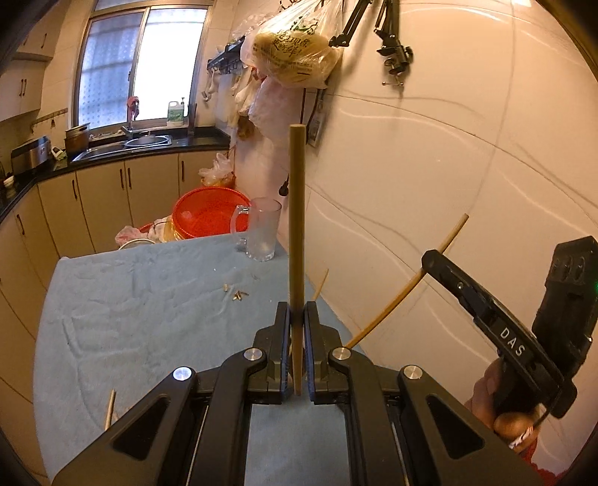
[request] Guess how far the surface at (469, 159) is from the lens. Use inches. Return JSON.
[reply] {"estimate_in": 11.4}
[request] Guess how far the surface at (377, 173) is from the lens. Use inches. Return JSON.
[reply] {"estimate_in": 18.7}
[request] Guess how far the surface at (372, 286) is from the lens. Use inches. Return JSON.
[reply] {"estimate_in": 21.6}
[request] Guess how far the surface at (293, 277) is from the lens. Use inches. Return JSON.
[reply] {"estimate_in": 3.9}
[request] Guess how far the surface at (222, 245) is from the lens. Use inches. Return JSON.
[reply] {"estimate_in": 24.6}
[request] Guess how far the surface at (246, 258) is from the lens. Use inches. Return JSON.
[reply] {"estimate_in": 23.8}
